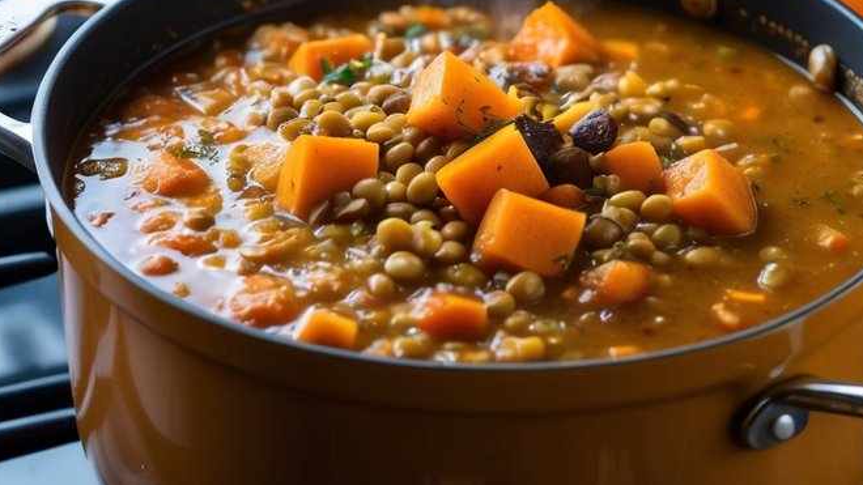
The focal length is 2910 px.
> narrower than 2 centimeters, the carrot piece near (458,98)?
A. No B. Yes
A.
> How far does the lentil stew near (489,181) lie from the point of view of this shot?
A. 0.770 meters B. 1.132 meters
A.
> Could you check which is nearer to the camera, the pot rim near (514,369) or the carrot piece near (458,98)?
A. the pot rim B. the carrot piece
A.
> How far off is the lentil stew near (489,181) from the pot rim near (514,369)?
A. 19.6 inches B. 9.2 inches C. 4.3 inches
C.
